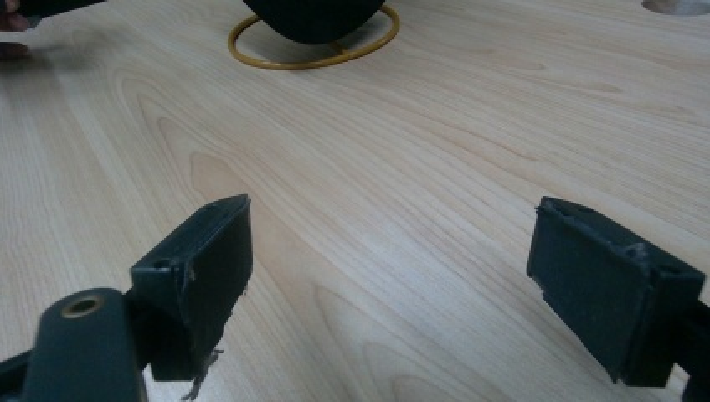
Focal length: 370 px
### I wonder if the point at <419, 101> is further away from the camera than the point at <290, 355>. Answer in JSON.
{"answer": true}

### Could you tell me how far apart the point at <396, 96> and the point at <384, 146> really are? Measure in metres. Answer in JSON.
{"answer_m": 0.06}

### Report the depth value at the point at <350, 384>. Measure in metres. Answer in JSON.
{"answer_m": 0.12}

